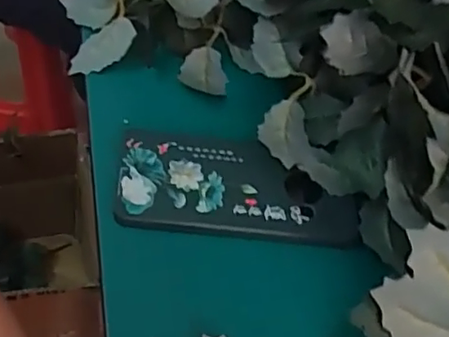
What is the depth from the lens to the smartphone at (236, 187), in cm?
39.1
